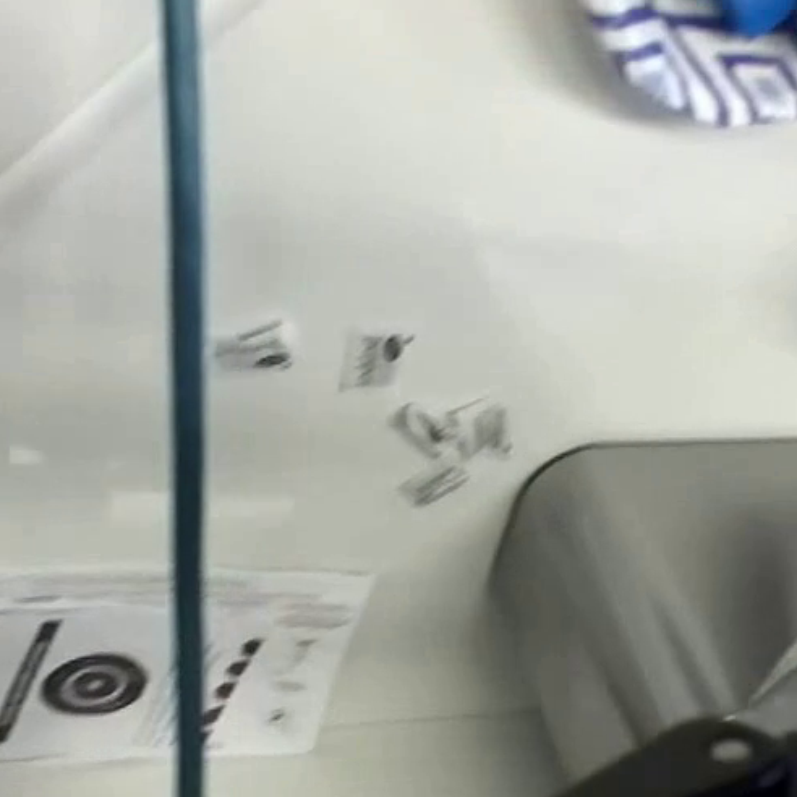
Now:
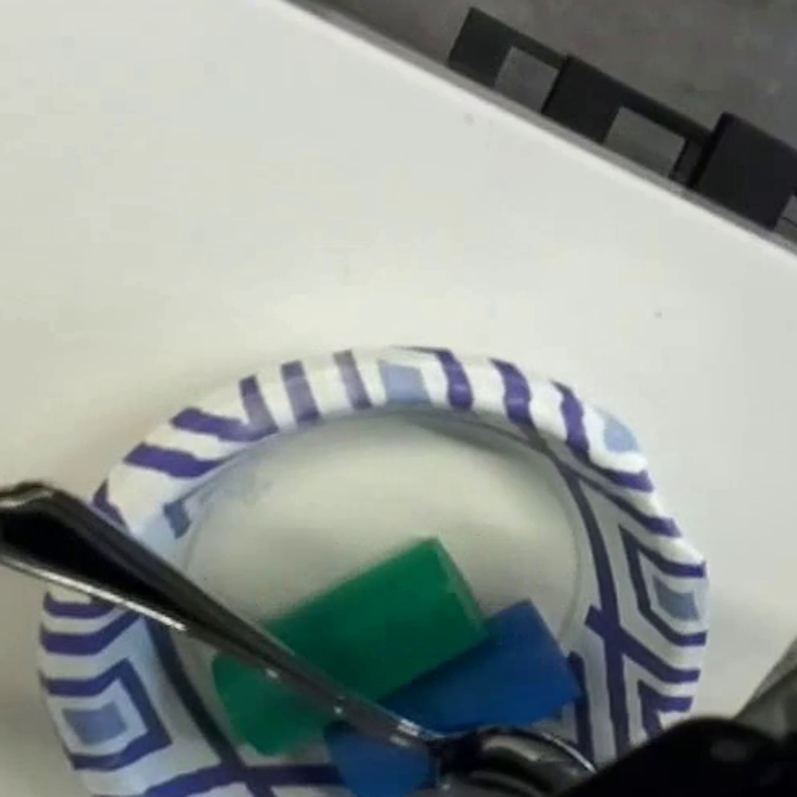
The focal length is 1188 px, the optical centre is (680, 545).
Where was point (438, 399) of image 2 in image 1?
out of view
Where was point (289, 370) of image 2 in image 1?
out of view
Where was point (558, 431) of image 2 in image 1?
out of view
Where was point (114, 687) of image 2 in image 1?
out of view
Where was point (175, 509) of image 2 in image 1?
out of view
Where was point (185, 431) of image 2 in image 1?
out of view
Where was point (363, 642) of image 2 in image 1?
out of view
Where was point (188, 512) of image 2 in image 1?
out of view
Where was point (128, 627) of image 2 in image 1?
out of view
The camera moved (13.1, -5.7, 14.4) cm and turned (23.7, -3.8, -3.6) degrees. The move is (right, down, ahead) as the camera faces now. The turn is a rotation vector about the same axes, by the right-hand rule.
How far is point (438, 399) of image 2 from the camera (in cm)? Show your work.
Match in image 1: out of view, so can't triangulate
Estimated depth ≈ 25.2 cm
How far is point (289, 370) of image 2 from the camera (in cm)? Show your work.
Match in image 1: out of view, so can't triangulate
Estimated depth ≈ 24.8 cm
